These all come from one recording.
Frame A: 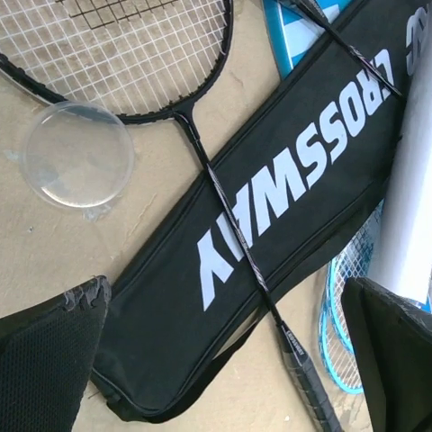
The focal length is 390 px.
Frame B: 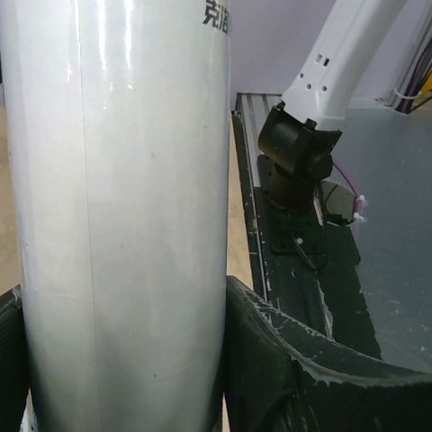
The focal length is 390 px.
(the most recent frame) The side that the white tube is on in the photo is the left.
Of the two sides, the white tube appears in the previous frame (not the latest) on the right.
